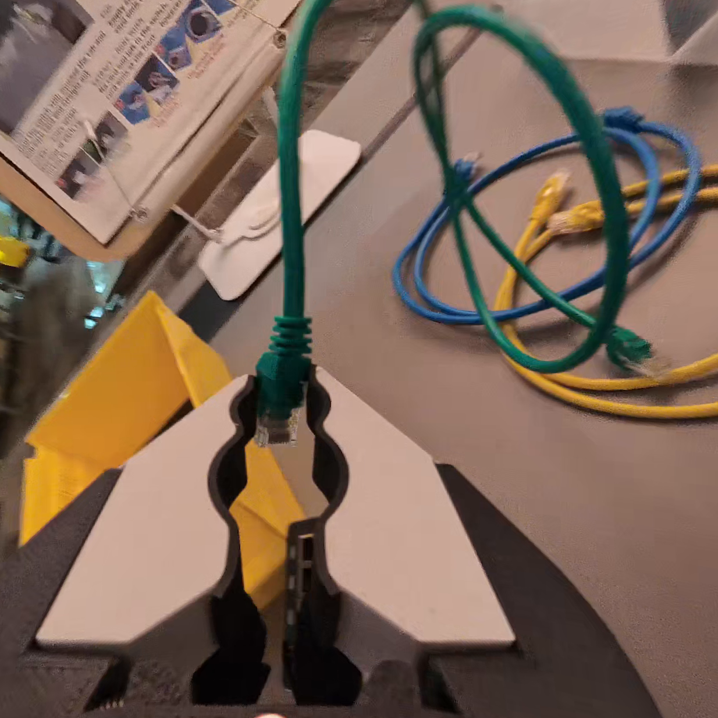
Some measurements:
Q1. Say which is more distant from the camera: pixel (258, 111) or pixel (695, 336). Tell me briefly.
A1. Pixel (258, 111) lies farther out.

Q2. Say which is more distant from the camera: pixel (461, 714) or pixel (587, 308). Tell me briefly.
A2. Pixel (587, 308) lies farther out.

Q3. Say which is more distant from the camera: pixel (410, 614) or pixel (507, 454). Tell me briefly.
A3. Pixel (507, 454) lies farther out.

